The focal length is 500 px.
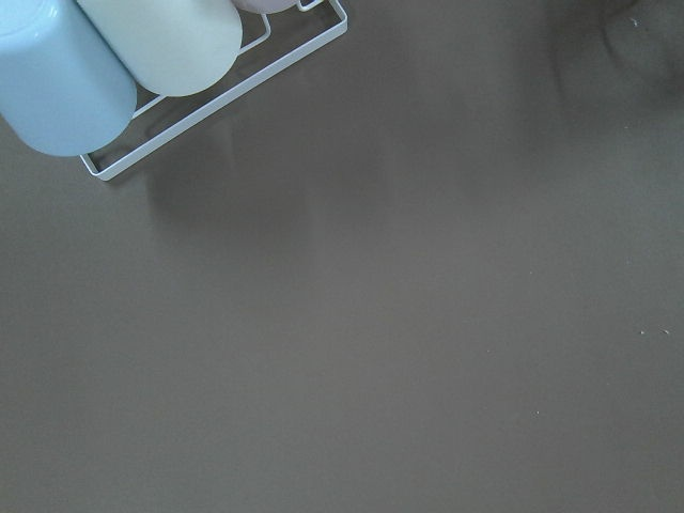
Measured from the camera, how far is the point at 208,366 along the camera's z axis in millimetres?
363

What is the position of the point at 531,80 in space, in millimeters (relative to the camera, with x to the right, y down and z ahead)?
(146, -138, 384)

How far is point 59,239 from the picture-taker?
14.83 inches

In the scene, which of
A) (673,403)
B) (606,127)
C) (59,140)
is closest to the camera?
(59,140)

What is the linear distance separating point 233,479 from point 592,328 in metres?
0.280

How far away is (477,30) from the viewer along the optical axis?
1.278 ft

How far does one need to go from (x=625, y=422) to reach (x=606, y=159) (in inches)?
7.60

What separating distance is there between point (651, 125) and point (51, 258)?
0.466 meters

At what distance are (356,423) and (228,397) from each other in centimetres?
9.5

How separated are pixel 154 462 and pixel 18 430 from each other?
0.103m

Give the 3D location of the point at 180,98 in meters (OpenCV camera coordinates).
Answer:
(-0.126, -0.125, 0.387)

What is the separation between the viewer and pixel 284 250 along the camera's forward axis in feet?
1.223

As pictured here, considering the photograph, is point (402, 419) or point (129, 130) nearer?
point (402, 419)

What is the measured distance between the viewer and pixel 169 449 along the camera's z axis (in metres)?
0.357

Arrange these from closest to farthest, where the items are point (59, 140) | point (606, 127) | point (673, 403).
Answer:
point (59, 140), point (673, 403), point (606, 127)

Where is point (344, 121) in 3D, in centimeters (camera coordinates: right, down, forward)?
(0.2, -10.7, 38.3)

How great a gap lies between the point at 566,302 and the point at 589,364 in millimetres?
47

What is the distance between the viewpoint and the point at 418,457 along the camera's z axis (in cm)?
35.3

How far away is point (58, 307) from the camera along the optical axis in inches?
14.59

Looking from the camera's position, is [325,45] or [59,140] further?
[325,45]

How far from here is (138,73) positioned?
284 mm

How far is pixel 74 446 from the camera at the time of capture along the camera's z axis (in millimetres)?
358
